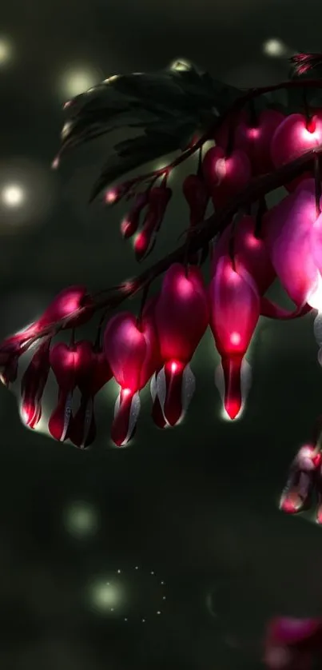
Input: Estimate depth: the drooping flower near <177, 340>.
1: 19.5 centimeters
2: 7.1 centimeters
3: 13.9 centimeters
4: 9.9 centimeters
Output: 1
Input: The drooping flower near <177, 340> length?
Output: 2.7 centimeters
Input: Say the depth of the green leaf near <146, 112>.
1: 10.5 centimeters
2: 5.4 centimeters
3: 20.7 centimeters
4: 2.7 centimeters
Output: 3
